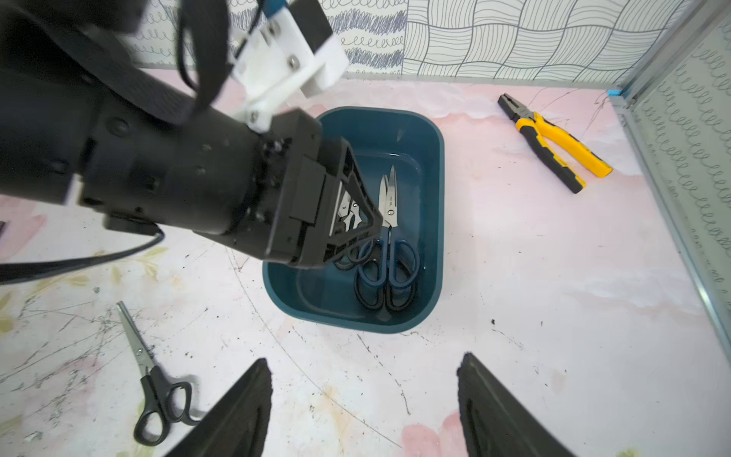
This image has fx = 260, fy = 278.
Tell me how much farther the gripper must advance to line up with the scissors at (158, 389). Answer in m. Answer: 0.090 m
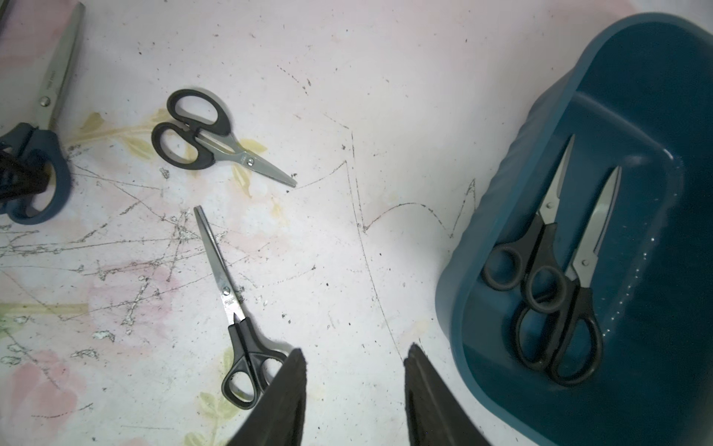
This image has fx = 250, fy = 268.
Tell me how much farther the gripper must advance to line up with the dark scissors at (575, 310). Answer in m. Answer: 0.083 m
